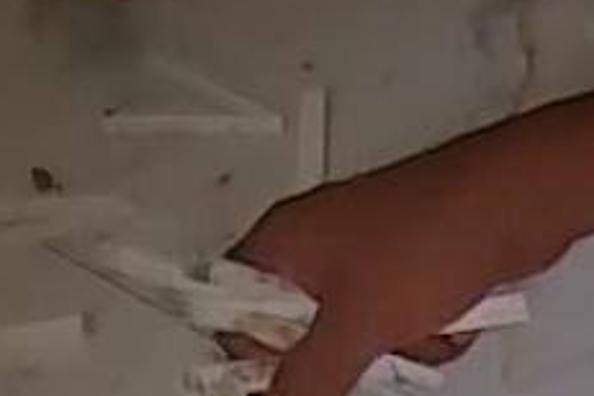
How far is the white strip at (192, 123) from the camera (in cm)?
73.7
